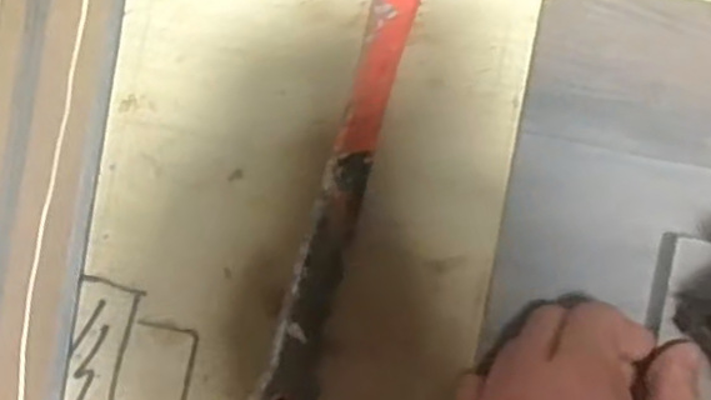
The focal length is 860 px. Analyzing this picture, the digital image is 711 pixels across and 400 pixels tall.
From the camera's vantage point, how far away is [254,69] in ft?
1.487

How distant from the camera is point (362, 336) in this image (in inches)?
17.54

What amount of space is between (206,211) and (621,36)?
228 millimetres

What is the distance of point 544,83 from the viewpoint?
0.461 metres

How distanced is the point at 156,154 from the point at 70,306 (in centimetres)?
9.3

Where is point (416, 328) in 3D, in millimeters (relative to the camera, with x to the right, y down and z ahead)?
(28, 64, 450)

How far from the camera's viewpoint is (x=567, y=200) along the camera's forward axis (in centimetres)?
46.1

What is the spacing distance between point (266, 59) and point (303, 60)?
0.75 inches

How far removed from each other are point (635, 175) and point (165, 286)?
243 mm

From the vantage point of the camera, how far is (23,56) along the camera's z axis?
1.439 feet

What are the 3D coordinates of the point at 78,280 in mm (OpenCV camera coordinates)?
(-146, 43, 438)

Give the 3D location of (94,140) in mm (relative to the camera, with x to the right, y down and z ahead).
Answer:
(-139, -31, 442)

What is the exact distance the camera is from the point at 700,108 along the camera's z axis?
0.468m

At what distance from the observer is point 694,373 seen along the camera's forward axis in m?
0.428

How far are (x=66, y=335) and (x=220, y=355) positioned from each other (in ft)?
0.268

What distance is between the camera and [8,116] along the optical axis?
43.6 cm

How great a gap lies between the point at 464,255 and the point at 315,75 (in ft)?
0.391

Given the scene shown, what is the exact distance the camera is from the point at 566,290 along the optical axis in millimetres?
458
